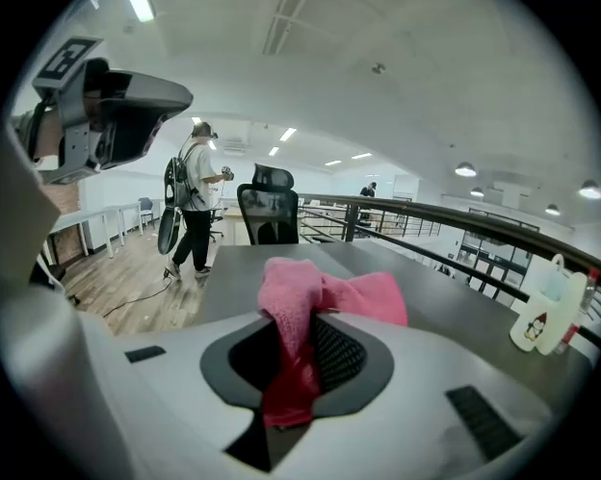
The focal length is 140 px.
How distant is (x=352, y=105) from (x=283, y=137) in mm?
2425

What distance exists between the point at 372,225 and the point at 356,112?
310.7 cm

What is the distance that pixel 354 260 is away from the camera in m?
0.549

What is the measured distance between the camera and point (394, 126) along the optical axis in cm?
251.2

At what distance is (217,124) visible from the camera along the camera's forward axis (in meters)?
3.739

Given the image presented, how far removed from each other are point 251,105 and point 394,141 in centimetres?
321.7

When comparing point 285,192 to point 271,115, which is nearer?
point 285,192

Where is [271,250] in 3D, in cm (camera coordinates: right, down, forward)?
(-11.3, 4.1, 55.3)

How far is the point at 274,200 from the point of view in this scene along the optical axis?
99.7 centimetres

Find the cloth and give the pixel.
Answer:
(323, 291)

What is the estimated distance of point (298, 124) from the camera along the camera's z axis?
6.709ft

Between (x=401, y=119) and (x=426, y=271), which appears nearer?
(x=426, y=271)

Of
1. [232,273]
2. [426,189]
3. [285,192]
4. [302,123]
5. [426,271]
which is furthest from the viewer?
[426,189]

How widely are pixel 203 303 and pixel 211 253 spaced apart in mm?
2368

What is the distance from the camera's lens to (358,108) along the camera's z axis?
213.8cm

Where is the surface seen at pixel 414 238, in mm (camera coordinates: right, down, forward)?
(4061, -45, 4411)

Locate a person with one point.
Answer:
[195,195]

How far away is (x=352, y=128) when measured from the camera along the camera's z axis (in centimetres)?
234.4

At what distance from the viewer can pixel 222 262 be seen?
1.361ft
